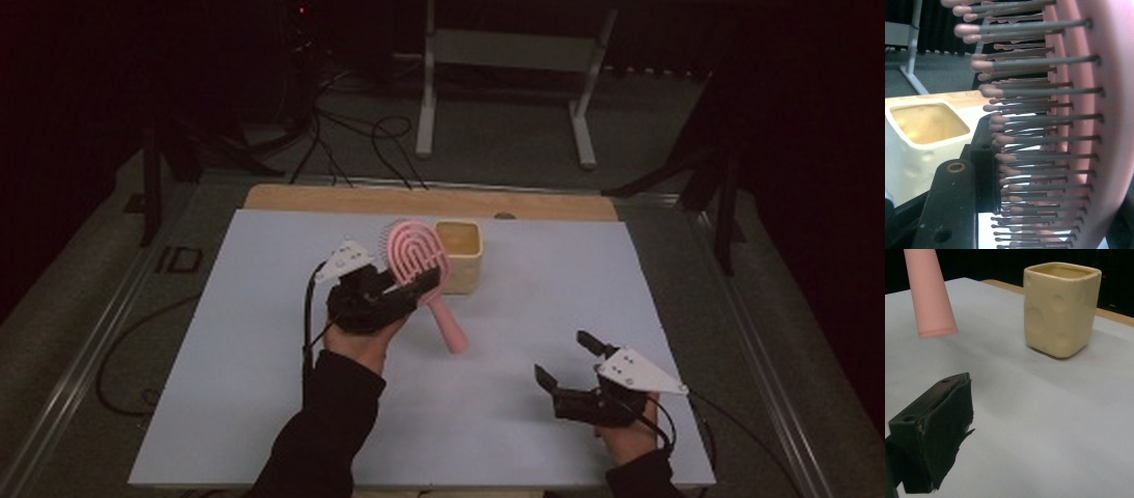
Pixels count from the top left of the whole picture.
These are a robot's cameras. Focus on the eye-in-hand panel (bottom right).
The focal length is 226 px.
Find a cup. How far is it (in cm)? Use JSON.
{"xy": [1062, 308], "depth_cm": 27.1}
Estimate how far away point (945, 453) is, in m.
0.073
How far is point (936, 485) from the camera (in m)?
0.068
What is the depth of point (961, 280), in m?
0.629
